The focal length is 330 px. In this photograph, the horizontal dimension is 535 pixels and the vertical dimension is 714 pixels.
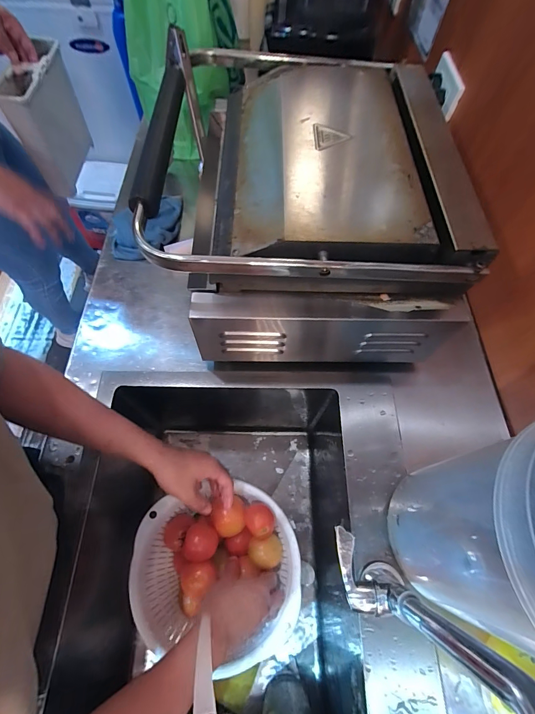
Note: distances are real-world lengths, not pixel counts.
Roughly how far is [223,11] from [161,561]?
2.941ft

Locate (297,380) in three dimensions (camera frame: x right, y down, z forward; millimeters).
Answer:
(42, 33, 458)

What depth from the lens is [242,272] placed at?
0.32 metres

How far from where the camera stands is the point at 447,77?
1.962 ft

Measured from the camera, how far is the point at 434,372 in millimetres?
478

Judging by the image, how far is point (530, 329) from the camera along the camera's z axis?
1.308 feet

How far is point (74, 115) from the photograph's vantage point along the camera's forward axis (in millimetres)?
793

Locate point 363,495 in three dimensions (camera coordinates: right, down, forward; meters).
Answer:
(0.114, 0.164, 0.387)

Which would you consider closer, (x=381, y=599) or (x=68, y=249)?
(x=381, y=599)

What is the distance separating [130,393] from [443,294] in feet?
1.35

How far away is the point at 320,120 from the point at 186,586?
2.102 feet

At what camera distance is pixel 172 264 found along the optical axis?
12.19 inches

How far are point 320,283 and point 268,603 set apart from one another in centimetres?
40.8

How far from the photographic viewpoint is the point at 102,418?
35.9 cm

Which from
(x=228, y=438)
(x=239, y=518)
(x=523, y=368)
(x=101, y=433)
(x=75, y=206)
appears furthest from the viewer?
(x=75, y=206)

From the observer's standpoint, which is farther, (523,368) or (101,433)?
(523,368)

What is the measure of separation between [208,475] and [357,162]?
0.41m

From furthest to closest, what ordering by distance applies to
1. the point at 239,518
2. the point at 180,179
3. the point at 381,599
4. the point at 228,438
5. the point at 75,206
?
the point at 75,206
the point at 180,179
the point at 228,438
the point at 239,518
the point at 381,599

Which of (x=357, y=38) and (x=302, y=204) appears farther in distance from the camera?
(x=357, y=38)

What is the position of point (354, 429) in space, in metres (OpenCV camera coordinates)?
(0.112, 0.093, 0.421)

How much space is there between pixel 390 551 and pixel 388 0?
123.6 centimetres

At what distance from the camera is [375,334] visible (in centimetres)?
38.0

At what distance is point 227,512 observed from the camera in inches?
19.09
